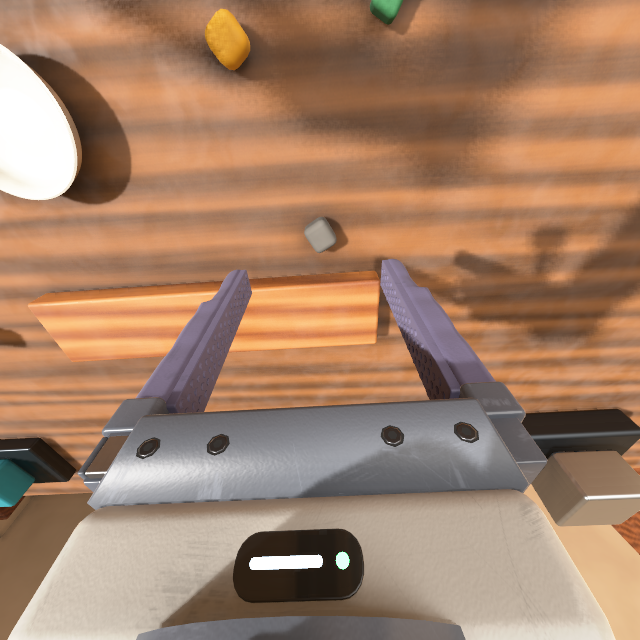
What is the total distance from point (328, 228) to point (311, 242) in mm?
22

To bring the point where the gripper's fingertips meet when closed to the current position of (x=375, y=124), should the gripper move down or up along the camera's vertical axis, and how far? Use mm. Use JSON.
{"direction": "up", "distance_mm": 146}

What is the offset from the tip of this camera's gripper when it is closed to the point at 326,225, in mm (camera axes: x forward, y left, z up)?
(101, -10, 67)

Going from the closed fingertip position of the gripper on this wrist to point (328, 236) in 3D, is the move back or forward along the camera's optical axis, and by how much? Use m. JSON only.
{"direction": "forward", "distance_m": 0.105}

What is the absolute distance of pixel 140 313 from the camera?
31.0 cm

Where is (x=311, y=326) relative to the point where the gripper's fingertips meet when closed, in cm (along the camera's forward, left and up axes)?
(15.7, 0.7, -3.4)

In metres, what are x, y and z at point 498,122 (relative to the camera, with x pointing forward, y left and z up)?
(0.238, -0.158, 0.174)

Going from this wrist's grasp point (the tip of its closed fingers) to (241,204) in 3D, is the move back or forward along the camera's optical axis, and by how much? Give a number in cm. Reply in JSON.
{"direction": "forward", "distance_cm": 10.7}

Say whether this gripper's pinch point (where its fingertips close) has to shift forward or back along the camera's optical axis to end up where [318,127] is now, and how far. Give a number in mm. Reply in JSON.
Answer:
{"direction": "forward", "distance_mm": 72}

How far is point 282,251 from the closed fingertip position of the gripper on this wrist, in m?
0.150

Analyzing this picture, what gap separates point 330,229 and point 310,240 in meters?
0.023

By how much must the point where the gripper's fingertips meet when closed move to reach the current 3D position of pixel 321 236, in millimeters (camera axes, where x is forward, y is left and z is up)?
(104, -5, 58)

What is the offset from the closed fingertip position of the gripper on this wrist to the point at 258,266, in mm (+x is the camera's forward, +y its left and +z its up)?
(145, 68, 35)

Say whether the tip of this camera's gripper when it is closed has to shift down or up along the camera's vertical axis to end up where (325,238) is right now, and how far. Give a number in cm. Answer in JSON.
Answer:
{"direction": "up", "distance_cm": 5.6}

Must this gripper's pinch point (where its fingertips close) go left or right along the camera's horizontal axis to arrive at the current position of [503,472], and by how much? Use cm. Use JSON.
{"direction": "right", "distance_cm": 3.6}

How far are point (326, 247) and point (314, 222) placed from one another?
27 millimetres

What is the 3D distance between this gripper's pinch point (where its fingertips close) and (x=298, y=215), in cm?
14.2

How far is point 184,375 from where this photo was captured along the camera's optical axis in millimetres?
91

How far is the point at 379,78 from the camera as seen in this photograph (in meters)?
0.220

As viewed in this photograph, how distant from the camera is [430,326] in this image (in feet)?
0.335
